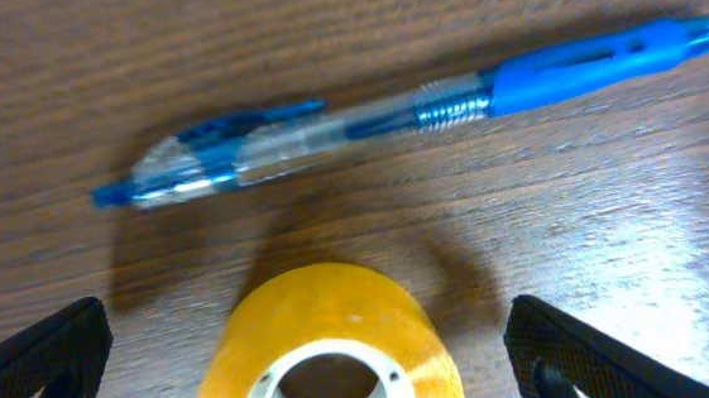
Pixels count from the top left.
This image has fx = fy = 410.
### What is the depth gap between the gripper fingertips and the blue pen located at x=252, y=147, along the approach direction only, in inches? Just the number.
0.5

### What is the Euclidean distance from the gripper fingertips to the tape roll located at x=330, y=310, in inches? Just the number.
0.6

### Do we move right or left to line up with the blue pen located at x=252, y=147?
left

